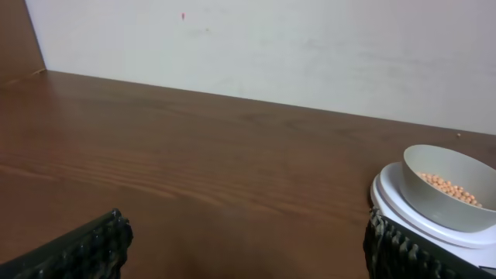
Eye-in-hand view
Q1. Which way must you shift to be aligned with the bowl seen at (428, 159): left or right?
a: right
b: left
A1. a: right

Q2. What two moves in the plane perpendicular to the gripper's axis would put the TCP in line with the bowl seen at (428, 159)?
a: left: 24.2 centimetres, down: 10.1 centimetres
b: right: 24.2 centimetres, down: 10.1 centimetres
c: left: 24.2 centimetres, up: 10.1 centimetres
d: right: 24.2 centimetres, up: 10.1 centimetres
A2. b: right: 24.2 centimetres, down: 10.1 centimetres

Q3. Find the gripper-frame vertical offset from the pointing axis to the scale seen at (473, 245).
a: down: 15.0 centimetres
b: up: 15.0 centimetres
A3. a: down: 15.0 centimetres

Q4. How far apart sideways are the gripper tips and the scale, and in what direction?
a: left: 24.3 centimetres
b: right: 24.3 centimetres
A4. b: right: 24.3 centimetres

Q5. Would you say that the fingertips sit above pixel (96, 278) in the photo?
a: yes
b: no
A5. a: yes

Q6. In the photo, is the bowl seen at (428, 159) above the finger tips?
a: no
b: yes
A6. b: yes

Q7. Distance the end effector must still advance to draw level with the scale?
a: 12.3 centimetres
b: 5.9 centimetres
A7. a: 12.3 centimetres

